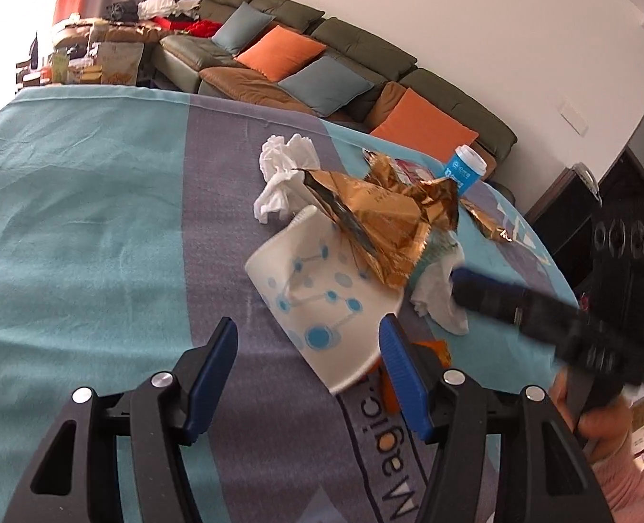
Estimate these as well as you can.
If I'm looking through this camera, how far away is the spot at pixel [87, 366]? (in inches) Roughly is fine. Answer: 3 in.
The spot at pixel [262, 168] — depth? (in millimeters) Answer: 208 mm.
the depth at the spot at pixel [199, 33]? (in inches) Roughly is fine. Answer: 58 in.
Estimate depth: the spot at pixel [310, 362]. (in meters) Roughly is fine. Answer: 0.13 m.
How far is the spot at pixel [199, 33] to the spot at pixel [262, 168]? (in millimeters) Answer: 2161 mm.
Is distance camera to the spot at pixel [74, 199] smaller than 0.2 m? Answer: Yes.
